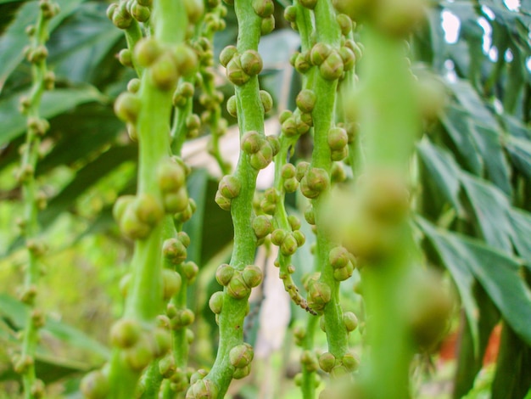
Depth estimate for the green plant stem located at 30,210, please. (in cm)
38.4

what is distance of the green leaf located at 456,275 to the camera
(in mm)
430

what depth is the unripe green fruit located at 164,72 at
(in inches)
7.5

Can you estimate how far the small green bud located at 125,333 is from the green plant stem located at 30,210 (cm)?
21.1

